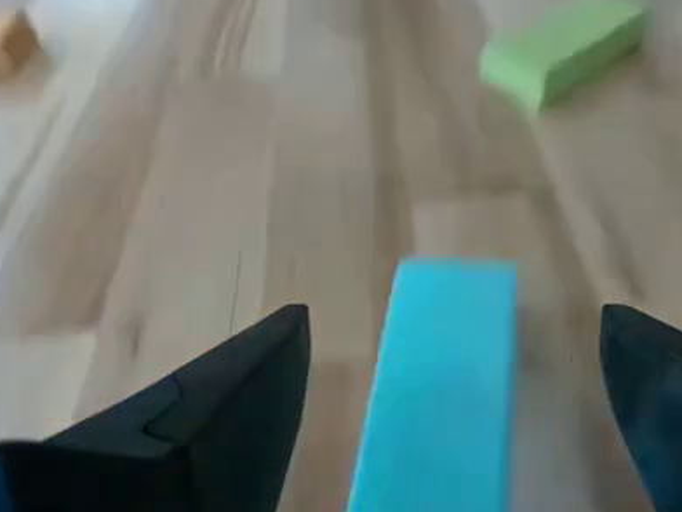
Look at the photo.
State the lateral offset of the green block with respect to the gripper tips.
0.038m to the right.
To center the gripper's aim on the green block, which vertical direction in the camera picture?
Up.
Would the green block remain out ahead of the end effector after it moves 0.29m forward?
Nope.
